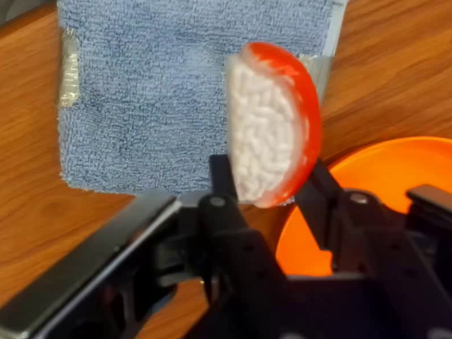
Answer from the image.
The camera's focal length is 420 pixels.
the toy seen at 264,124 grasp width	3.1 cm.
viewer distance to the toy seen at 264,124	14.0 cm.
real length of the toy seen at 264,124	5.6 cm.
